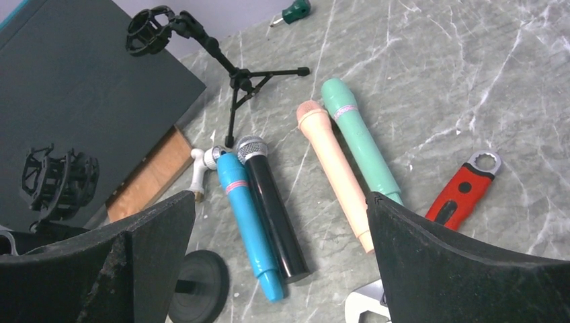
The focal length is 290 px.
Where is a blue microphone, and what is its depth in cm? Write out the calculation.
Position in the image: (232, 174)
Edge pixels: (225, 153), (274, 301)
Size in pixels = √((274 - 225)² + (301 - 153)²) = 156 px
True size ≈ 23.3 cm
Depth = focal length × true size / size in pixels = 290 × 23.3 / 156 = 43.3 cm
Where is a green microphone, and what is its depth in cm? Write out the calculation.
Position in the image: (341, 107)
Edge pixels: (350, 149), (372, 138)
Size in pixels = √((372 - 350)² + (149 - 138)²) = 25 px
True size ≈ 3.2 cm
Depth = focal length × true size / size in pixels = 290 × 3.2 / 25 = 37.1 cm
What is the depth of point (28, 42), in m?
0.467
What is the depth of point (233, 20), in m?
0.671
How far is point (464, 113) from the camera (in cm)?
37.1
